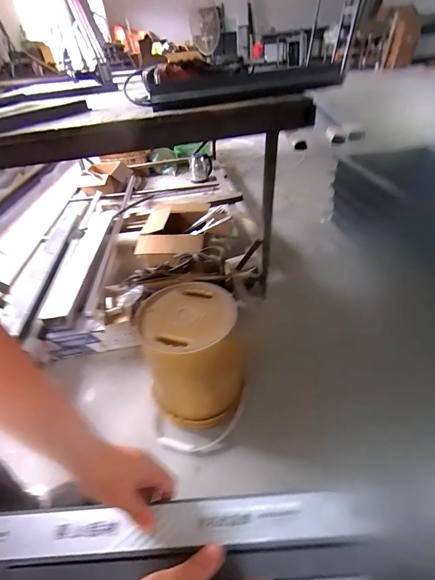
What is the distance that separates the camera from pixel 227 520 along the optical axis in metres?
0.335

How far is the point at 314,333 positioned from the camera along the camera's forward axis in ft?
4.316

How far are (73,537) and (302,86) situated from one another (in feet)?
3.015

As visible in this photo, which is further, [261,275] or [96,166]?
[96,166]

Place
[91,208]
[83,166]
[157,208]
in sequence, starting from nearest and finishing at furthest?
[157,208] → [91,208] → [83,166]

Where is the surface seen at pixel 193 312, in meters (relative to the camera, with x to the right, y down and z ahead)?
(-0.063, 0.060, 0.780)

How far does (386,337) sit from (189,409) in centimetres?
91.8

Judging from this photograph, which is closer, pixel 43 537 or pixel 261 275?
pixel 43 537

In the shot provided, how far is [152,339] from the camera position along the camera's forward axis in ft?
2.402

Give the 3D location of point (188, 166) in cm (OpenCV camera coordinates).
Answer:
(-25.2, -108.2, 255.0)

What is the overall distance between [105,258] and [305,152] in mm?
1832

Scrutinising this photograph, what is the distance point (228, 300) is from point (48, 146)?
549mm

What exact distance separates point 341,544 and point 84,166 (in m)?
2.884

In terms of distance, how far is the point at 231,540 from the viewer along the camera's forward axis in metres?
0.320

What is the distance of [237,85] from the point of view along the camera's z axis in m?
0.641

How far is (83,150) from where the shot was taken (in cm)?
65.3

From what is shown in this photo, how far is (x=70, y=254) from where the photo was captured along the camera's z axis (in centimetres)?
152.6

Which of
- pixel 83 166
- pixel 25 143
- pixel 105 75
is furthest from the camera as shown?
pixel 83 166

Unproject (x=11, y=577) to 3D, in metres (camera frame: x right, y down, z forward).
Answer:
(-0.223, 0.311, 0.316)

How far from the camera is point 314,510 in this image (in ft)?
1.095

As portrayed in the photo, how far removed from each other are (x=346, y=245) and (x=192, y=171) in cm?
149.9

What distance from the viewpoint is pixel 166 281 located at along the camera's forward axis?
884mm

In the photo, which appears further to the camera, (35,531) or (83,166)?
(83,166)
